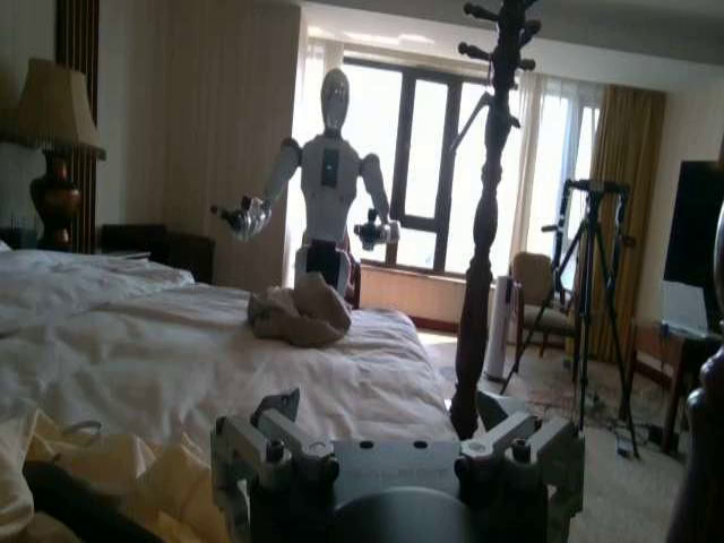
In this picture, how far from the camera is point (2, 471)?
~0.410 metres
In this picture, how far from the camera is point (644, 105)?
~4.093 metres
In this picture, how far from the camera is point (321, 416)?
~0.691 metres
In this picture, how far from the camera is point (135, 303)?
~1.171 metres
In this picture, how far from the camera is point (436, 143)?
~4.542 metres
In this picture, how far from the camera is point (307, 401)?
~0.744 metres
